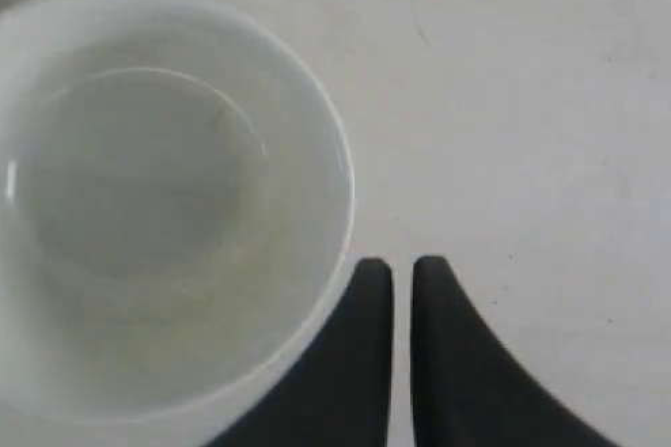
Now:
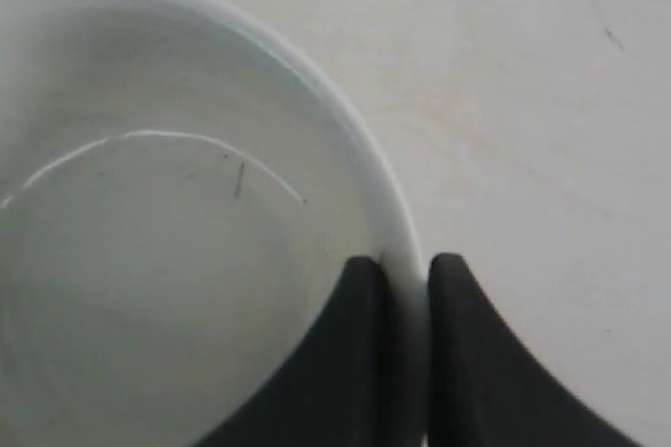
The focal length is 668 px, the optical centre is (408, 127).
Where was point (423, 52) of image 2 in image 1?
[296, 33]
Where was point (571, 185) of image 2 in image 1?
[388, 132]
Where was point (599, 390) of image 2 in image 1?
[390, 257]
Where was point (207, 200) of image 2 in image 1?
[136, 132]
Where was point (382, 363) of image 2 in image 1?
on the gripper
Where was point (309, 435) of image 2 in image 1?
on the gripper
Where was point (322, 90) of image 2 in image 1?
[221, 55]
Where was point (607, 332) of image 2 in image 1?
[399, 223]
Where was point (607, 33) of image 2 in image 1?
[423, 31]
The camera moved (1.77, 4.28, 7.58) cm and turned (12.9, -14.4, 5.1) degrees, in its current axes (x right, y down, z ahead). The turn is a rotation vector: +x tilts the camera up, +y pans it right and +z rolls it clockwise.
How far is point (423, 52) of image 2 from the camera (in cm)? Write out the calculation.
Match in image 1: (296, 33)
Lens distortion: small
With the camera's turn undone = (296, 33) rotated by (-12.9, 14.4, -5.1) degrees = (465, 188)
Parallax in y = 188 - 52 = 136 px
Pixels from centre = 188 - 127 = 61 px
Depth = (focal length * move down - pixels from centre * move ahead) / parallax = (668 * 4.28 - 61 * 7.58) / 136 = (2859.04 - 462.38) / 136 = 2396.66 / 136 = 17.6 cm
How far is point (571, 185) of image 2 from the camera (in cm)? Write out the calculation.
Match in image 1: (388, 132)
Lens distortion: small
With the camera's turn undone = (388, 132) rotated by (-12.9, 14.4, -5.1) degrees = (568, 282)
Parallax in y = 282 - 185 = 97 px
Pixels from centre = 282 - 127 = 155 px
Depth = (focal length * move down - pixels from centre * move ahead) / parallax = (668 * 4.28 - 155 * 7.58) / 97 = (2859.04 - 1174.9) / 97 = 1684.14 / 97 = 17.4 cm
